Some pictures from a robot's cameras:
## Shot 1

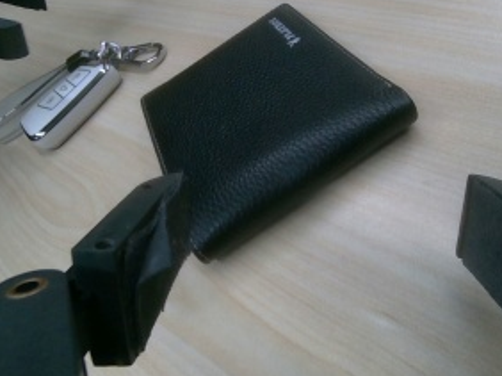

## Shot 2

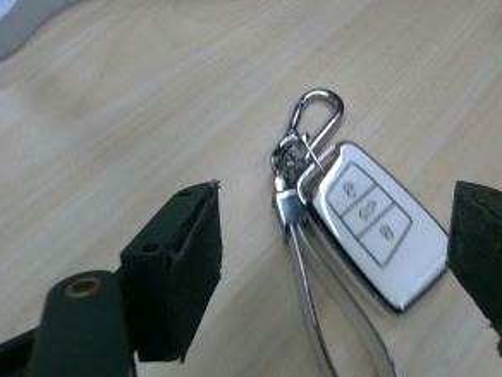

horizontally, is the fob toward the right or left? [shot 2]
right
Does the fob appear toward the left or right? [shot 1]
left
